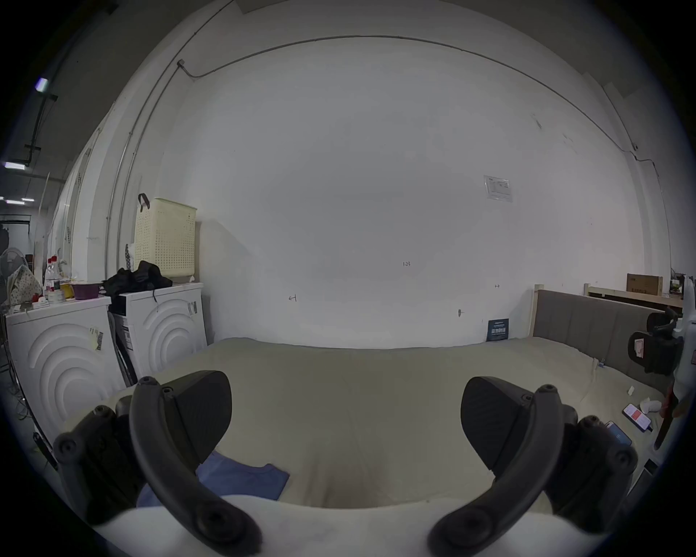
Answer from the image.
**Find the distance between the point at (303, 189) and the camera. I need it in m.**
1.114 m.

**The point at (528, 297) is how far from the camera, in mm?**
1059 mm.

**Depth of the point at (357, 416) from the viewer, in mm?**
518 mm.

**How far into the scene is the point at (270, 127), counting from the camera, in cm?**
109.2 cm.

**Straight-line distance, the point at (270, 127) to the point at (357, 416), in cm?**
165.3 cm.

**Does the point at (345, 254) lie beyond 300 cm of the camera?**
No.

